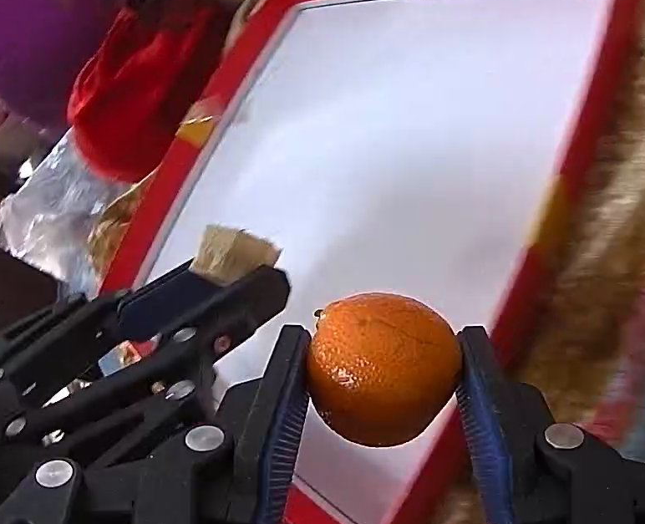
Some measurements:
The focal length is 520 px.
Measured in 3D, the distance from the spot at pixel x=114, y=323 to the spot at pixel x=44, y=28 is 38.0 centimeters.
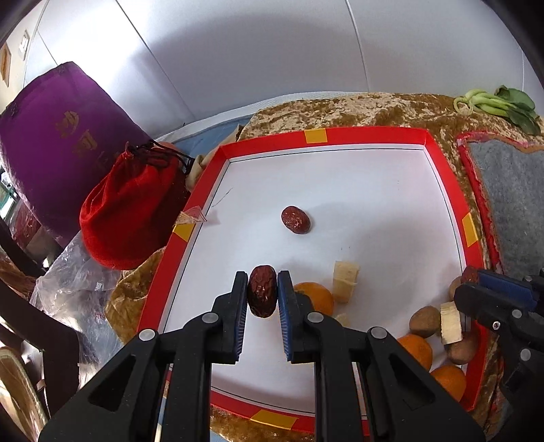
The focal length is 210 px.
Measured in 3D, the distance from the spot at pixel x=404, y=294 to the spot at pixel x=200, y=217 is 19.7 centimeters.
